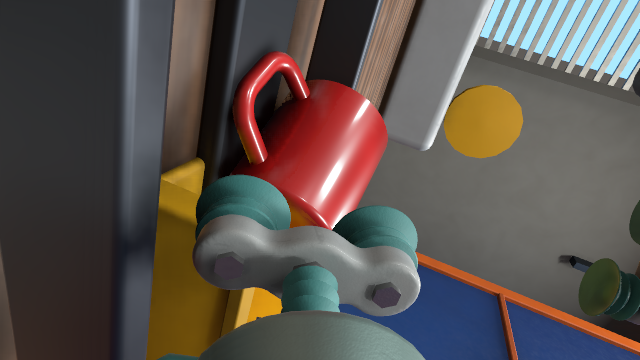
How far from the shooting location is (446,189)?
14.514 ft

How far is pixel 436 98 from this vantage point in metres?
0.985

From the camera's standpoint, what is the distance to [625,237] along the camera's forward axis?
400.3 cm

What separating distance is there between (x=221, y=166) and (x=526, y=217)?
4.745m

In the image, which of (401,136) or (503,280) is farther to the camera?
(503,280)

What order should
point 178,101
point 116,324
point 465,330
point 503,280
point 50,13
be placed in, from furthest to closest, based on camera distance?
1. point 503,280
2. point 465,330
3. point 178,101
4. point 116,324
5. point 50,13

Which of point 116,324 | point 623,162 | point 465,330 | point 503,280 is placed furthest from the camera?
point 503,280

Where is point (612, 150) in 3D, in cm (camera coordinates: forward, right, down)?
(375.5, 298.7, -30.1)

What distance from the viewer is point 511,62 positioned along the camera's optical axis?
362.6 cm

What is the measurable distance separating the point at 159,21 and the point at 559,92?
4481mm

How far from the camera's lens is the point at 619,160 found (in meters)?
3.767

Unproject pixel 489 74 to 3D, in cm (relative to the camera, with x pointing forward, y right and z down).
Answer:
(385.5, 177.7, -110.6)

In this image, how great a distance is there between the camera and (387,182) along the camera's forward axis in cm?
462.3

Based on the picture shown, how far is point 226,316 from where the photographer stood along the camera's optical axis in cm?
16.5

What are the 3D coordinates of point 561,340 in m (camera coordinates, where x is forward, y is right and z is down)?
(2.261, 1.485, 0.987)

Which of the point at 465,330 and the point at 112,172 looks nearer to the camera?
the point at 112,172

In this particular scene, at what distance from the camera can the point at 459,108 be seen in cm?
100.7

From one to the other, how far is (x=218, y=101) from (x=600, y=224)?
16.365 ft

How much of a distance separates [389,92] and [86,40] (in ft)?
3.304

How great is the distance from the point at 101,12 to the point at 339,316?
66 mm

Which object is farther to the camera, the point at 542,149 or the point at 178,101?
the point at 542,149

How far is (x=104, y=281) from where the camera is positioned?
8.8cm

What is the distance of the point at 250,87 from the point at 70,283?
0.400ft
